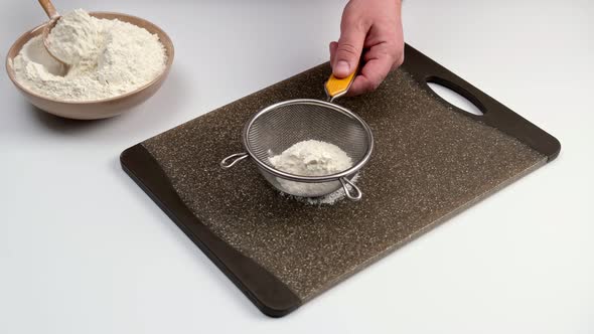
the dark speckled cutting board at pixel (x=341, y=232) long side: 0.40 m
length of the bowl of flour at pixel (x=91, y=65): 0.18 m
